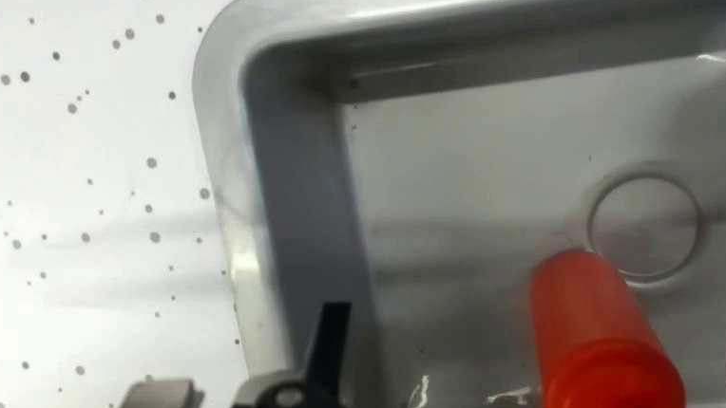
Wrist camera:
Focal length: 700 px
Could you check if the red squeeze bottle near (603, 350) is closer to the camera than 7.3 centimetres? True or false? False.
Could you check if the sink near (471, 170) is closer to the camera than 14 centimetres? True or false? False.
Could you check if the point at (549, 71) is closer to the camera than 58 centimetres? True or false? True.
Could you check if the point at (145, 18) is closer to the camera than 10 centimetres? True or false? False.
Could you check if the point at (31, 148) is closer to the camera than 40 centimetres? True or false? True.
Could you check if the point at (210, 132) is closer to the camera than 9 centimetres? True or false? False.
